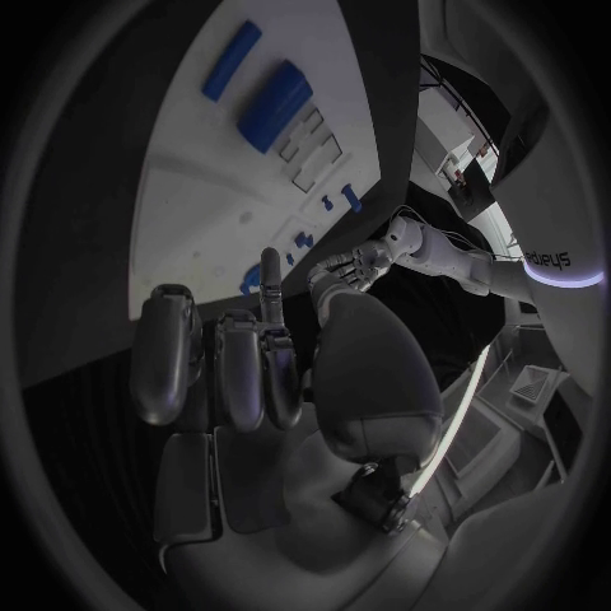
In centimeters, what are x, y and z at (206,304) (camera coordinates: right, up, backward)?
(-19.4, -0.1, -32.1)

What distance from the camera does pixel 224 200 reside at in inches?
6.06

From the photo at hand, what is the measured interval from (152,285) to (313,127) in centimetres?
24.3

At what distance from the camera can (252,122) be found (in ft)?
0.32

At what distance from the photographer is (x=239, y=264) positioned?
28.3cm

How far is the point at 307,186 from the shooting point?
0.667 ft

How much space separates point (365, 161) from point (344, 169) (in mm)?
53

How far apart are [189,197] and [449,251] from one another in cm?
64.6

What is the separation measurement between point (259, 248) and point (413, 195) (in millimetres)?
1454

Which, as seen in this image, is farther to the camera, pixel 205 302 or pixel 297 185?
pixel 205 302

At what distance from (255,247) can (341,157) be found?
0.18 meters

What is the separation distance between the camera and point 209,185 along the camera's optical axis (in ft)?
0.42

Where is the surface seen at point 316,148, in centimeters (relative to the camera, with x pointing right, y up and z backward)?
(1.6, 13.7, -15.9)

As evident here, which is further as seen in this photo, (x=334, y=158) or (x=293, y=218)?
(x=293, y=218)

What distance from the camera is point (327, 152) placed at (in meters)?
0.17

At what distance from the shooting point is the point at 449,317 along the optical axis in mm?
1090

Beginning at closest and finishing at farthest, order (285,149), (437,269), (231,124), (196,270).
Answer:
(231,124) → (285,149) → (196,270) → (437,269)

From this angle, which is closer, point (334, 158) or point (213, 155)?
point (213, 155)

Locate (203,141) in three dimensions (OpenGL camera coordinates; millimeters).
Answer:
(-78, 103, -98)

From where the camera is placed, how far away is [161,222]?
11.8cm

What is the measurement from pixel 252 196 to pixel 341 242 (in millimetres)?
422

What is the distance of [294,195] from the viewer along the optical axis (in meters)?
0.23

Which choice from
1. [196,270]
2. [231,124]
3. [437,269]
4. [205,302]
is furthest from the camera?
[437,269]
